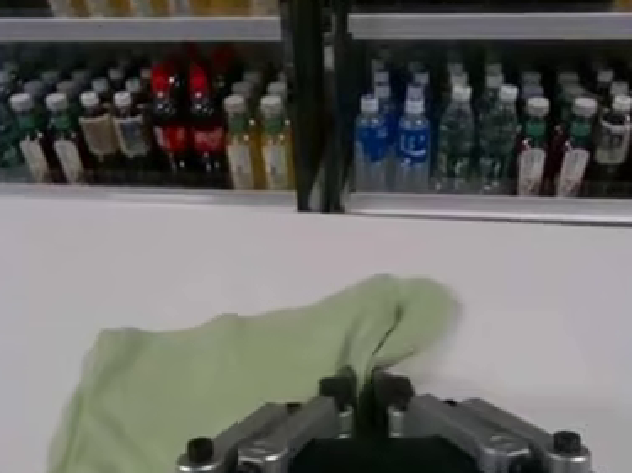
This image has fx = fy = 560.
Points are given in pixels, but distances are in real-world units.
Operator: How far off is the spot at pixel x=575, y=184 from the spot at pixel x=258, y=71? Use a full sentence.
Robot: The real-world distance between the spot at pixel x=258, y=71 and the spot at pixel x=575, y=184 is approximately 65.8 centimeters.
Operator: How far off is the spot at pixel x=567, y=246 from the spot at pixel x=455, y=255? Use a full sentence.
Robot: The real-world distance between the spot at pixel x=455, y=255 and the spot at pixel x=567, y=246 is approximately 6.2 centimeters.
Operator: How far off is the spot at pixel x=154, y=49 from the spot at pixel x=361, y=194? Use a full sentence.
Robot: The real-world distance between the spot at pixel x=361, y=194 and the spot at pixel x=154, y=49 is approximately 59.4 centimeters.
Operator: What distance separates the spot at pixel x=455, y=255 from the camera? Use a full sentence.
Robot: The camera sees the spot at pixel x=455, y=255 at a depth of 29.7 centimeters.
Operator: Depth of the spot at pixel x=567, y=246 from the viewer? Use a full sentence.
Robot: Looking through the camera, the spot at pixel x=567, y=246 is about 29.7 centimeters away.
